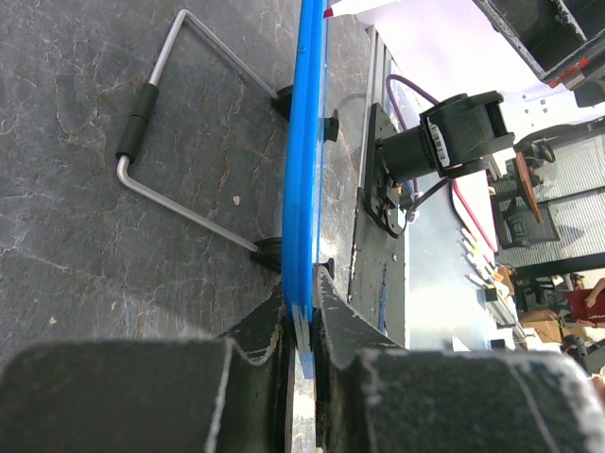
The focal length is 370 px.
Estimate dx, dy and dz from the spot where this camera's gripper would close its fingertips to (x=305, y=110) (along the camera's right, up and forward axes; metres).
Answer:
(0.002, 0.046, -0.066)

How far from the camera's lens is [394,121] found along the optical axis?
608 millimetres

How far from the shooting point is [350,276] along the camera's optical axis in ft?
1.200

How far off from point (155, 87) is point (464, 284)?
2.102 ft

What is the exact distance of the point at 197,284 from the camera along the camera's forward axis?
219 millimetres

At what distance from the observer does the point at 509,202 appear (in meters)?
4.191

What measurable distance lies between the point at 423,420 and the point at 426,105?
855mm

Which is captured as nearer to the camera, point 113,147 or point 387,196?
point 113,147

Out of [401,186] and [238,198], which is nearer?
[238,198]

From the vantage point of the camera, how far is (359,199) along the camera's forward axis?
0.424 m

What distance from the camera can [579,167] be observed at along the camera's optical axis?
156.65 inches

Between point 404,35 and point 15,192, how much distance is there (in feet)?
2.241

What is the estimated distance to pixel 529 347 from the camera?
925mm

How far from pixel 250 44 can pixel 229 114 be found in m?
0.092

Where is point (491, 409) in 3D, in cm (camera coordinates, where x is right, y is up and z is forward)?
(1.5, -1.5, 3.0)

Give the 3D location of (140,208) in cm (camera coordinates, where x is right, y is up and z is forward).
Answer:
(-9.2, 1.1, 20.2)

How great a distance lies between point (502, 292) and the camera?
2.738 ft

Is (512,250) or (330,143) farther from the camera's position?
(512,250)

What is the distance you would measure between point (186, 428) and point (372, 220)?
1.355ft

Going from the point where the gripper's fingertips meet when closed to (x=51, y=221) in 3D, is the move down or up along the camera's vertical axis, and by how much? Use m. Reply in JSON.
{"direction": "up", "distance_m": 0.022}

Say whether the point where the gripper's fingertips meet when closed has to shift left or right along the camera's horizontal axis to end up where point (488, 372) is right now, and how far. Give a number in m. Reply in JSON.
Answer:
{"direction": "right", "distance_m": 0.018}

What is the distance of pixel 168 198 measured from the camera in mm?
218

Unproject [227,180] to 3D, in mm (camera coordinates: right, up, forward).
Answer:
(-57, 33, 262)

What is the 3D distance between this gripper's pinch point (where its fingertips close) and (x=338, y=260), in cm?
21.0

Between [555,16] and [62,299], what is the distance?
0.267 metres

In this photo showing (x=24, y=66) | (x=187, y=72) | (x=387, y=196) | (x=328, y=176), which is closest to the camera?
(x=24, y=66)

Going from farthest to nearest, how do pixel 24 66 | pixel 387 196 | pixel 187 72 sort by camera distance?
pixel 387 196 > pixel 187 72 > pixel 24 66
